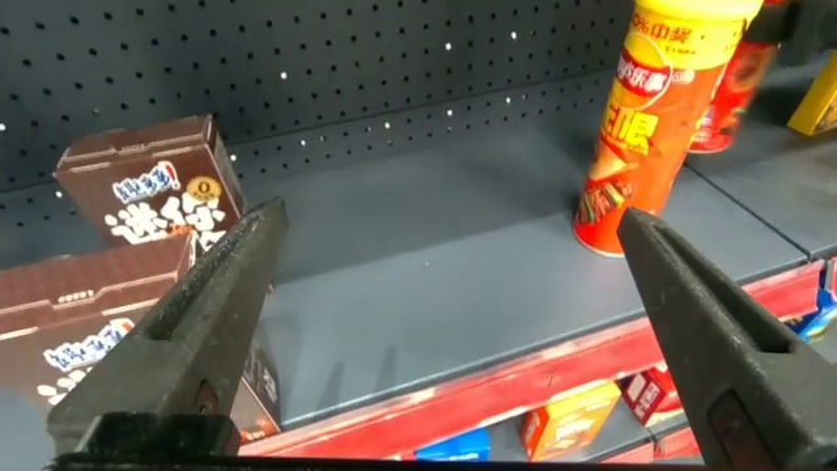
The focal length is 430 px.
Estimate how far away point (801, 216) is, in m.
0.405
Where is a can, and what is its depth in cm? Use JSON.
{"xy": [684, 33], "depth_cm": 25.3}
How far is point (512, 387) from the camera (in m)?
0.321
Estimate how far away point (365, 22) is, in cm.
41.5
